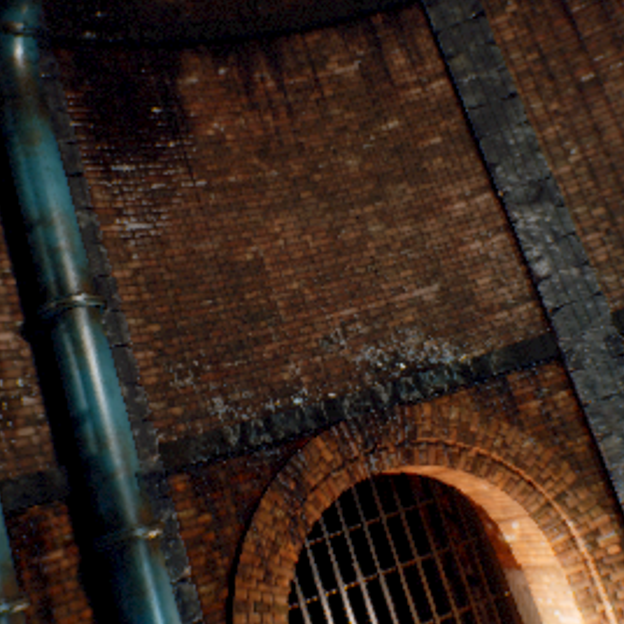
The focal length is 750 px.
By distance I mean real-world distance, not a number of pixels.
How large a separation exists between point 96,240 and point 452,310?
13.8 feet

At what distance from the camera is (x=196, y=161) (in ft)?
28.9

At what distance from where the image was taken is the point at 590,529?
8293mm

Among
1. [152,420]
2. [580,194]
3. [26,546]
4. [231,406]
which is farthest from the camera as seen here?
[580,194]

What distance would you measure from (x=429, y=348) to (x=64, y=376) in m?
4.21

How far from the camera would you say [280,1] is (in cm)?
983

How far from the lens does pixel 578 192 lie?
9161mm

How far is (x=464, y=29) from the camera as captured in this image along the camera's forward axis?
956cm

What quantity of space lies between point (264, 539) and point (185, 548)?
0.87 m

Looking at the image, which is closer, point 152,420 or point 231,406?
point 152,420

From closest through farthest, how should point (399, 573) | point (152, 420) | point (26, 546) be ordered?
point (26, 546)
point (152, 420)
point (399, 573)

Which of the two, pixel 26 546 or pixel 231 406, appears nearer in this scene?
pixel 26 546

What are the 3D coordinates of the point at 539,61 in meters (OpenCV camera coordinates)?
(2.90, -3.19, 9.52)

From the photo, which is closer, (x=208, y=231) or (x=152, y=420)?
(x=152, y=420)

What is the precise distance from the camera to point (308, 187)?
916 centimetres

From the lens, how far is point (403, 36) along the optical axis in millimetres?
9835

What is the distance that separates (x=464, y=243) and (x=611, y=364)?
87.1 inches

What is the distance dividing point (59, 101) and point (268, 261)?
2875mm

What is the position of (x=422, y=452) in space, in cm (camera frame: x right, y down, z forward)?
(126, 161, 852)

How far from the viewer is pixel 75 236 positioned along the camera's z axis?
7100 mm

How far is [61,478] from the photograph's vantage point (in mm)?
6662

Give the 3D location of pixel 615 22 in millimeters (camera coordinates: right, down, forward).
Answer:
(3783, -3609, 9296)

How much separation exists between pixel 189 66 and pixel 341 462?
5142mm
